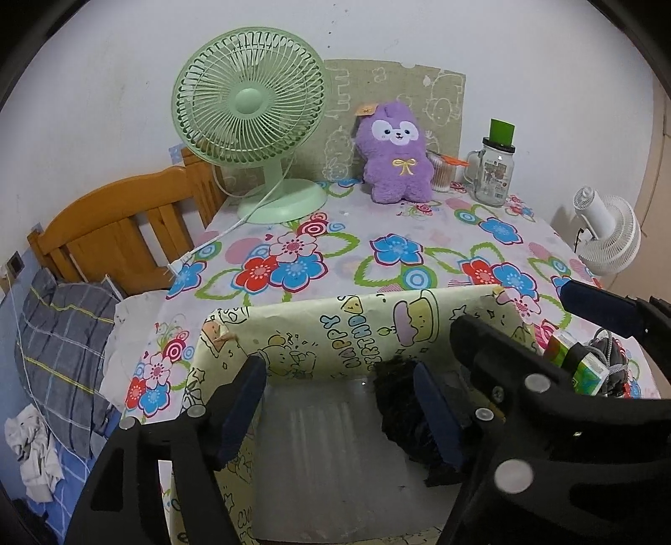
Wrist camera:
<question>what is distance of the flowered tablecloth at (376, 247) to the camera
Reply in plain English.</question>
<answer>The distance from the camera to the flowered tablecloth at (376, 247) is 13.9in.</answer>
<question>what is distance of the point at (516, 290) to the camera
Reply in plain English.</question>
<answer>The distance from the camera to the point at (516, 290) is 11.1in.</answer>
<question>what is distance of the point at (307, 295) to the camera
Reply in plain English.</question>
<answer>The distance from the camera to the point at (307, 295) is 11.5in.</answer>
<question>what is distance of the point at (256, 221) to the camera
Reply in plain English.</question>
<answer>The distance from the camera to the point at (256, 221) is 16.6in.</answer>
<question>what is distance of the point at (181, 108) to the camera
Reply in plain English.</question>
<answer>The distance from the camera to the point at (181, 108) is 9.1in.</answer>
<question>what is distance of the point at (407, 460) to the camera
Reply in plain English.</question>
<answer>The distance from the camera to the point at (407, 460) is 6.1in.</answer>
